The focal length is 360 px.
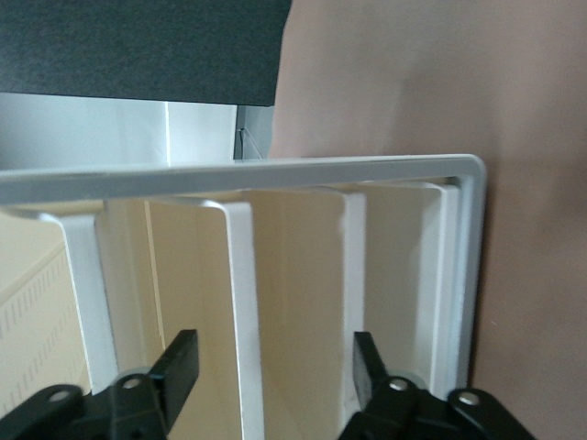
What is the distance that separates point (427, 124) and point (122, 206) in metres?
0.222

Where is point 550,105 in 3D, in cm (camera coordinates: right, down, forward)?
(13.4, -6.2, 18.6)

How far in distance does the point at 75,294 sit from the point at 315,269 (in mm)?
136

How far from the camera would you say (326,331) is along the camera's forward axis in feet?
0.747

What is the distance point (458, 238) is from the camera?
0.739 ft

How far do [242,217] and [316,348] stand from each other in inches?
4.80

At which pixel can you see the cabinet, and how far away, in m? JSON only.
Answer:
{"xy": [276, 173], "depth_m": 0.169}

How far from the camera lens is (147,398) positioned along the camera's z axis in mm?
105

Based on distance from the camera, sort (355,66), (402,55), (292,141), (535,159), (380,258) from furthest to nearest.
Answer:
(292,141) > (355,66) > (402,55) > (380,258) > (535,159)

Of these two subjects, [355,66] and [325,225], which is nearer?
[325,225]

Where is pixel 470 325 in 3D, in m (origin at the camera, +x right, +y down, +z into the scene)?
(0.117, 0.068, 0.236)

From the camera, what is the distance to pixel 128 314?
0.174 metres

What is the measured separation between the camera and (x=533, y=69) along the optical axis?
193mm

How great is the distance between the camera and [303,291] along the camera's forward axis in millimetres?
254

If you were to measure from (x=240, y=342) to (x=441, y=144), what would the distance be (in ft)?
0.645

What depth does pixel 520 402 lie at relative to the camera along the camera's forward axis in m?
0.211

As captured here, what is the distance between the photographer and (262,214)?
28.2 cm

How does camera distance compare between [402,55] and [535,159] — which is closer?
[535,159]
